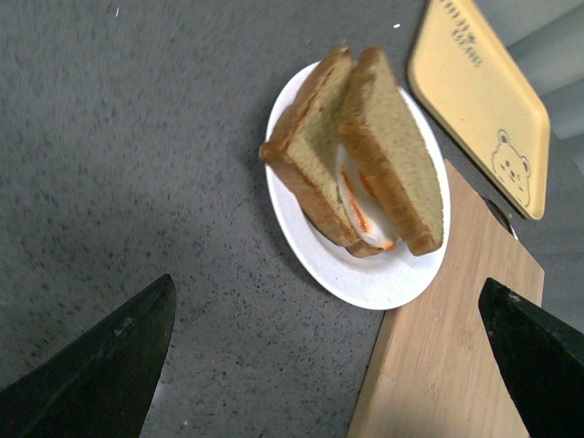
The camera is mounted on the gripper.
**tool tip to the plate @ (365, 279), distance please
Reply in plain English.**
Distance from the fingertips to the plate @ (365, 279): 17.8 cm.

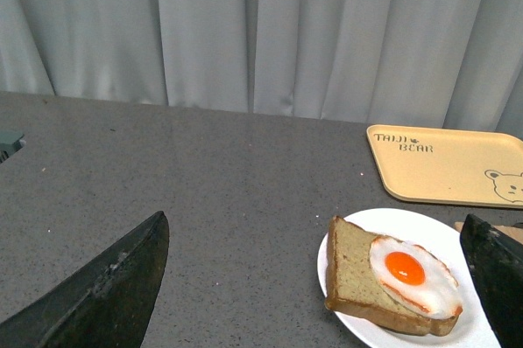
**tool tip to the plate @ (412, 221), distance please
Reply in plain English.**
Distance from the fingertips to the plate @ (412, 221): 39.6 cm.

